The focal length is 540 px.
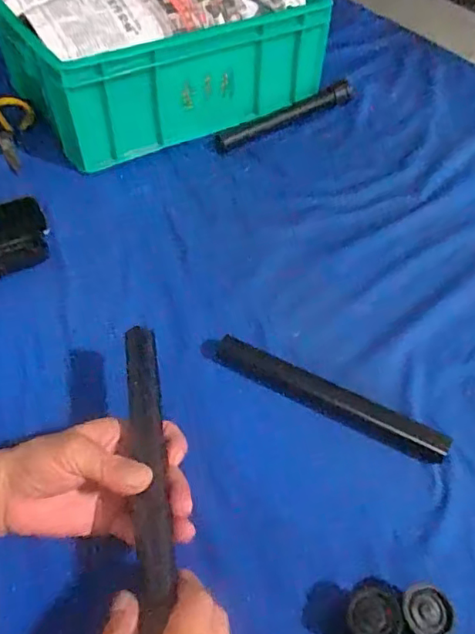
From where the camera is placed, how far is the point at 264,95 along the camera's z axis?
2.498 ft

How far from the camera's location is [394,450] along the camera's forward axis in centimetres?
45.8

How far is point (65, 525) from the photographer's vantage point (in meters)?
0.391

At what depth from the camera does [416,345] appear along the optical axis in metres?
0.533

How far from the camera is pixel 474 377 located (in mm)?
510

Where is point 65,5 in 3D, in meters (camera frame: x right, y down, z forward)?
(-0.202, -0.369, 0.648)

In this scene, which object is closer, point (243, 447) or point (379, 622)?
point (379, 622)

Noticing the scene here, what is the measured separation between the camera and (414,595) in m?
0.359

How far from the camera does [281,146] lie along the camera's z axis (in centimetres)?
74.4

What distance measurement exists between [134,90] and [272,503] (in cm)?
50.3

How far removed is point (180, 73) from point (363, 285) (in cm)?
35.3

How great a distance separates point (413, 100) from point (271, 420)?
610 millimetres

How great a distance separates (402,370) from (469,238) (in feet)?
0.725

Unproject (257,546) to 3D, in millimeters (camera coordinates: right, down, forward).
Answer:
(17, 183, 427)

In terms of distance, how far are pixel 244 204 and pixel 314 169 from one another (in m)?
0.117

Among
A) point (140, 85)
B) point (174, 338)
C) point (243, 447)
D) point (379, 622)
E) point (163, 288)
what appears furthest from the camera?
point (140, 85)

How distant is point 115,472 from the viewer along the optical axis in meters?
0.361

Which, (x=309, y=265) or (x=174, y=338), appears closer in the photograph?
(x=174, y=338)

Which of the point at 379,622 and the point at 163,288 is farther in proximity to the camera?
the point at 163,288

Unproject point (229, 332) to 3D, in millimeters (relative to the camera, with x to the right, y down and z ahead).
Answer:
(-6, 15, 530)

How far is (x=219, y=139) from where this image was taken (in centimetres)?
74.6

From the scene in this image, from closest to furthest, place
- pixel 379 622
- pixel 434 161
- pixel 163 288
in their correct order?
1. pixel 379 622
2. pixel 163 288
3. pixel 434 161

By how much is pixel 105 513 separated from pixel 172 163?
467 millimetres
